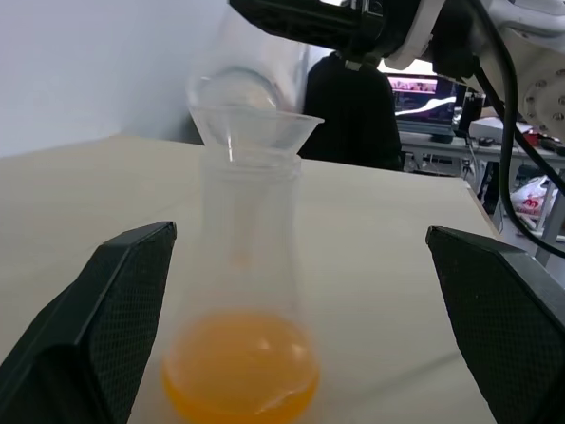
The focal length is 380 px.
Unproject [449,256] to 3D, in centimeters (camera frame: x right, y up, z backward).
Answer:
(4.1, -1.1, -9.2)

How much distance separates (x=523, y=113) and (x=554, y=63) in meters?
0.034

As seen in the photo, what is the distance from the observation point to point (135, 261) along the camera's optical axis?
73 millimetres

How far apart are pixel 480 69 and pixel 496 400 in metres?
0.202

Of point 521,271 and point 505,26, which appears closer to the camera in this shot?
point 521,271

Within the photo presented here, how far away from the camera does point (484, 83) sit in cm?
22.2

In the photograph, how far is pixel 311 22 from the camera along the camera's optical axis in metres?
0.203

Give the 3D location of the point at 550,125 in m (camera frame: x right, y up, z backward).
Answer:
(0.169, 0.055, -0.237)

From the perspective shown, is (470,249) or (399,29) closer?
(470,249)

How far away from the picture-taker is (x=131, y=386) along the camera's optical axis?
71mm

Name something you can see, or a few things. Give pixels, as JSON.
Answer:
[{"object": "funnel", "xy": [254, 131]}, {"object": "orange liquid", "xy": [240, 369]}]

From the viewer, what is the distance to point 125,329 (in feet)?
0.222

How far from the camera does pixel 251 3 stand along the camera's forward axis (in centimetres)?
19.7

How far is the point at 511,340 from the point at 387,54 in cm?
18.6

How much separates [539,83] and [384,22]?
10.8cm

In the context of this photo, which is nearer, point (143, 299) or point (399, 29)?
point (143, 299)

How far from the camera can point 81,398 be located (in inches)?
2.34

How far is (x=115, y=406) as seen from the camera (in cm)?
6.4
